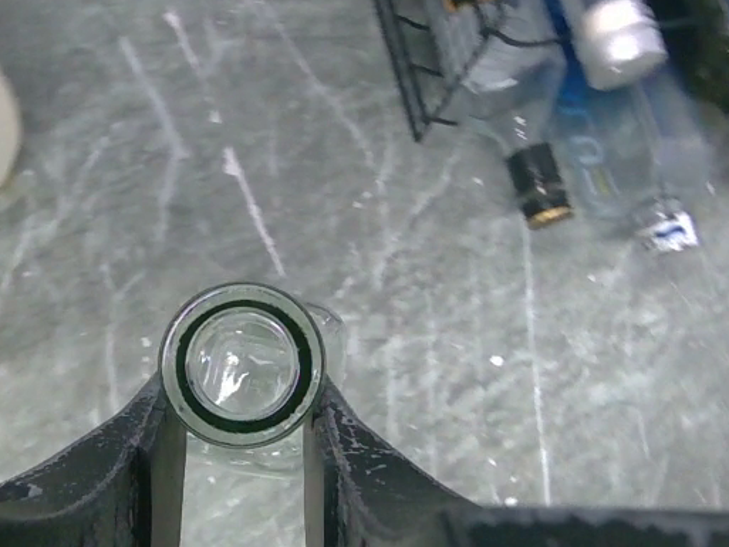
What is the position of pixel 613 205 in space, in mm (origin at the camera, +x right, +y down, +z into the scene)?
(166, -45, 445)

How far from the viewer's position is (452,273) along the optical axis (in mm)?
445

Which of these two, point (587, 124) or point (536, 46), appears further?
point (587, 124)

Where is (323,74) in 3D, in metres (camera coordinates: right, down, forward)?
(-0.032, -0.145, 0.457)

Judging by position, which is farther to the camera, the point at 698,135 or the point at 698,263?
the point at 698,263

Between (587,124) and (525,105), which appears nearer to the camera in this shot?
(525,105)

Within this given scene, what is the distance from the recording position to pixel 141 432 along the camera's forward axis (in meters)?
0.090

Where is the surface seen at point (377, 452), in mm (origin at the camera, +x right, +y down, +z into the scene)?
(2, 28, 96)

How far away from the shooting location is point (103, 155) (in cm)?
40.3

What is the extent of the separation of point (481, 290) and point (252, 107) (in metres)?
0.208

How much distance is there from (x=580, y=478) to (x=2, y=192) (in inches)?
17.11

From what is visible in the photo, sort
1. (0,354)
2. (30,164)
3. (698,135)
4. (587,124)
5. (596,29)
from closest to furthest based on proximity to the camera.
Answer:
(596,29) < (0,354) < (30,164) < (698,135) < (587,124)

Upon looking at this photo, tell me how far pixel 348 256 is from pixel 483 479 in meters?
0.175

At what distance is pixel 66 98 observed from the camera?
0.405m

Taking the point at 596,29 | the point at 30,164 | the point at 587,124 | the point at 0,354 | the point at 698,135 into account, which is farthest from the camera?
the point at 587,124

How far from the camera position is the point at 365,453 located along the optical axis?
9.5 cm

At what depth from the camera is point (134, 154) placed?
408mm

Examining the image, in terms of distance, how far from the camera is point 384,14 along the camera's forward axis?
472 millimetres

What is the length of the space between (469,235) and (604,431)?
16.5cm

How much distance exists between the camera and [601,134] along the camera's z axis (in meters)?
0.453

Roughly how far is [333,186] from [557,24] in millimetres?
173

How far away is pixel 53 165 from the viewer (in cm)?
39.2

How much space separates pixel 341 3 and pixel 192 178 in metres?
0.180
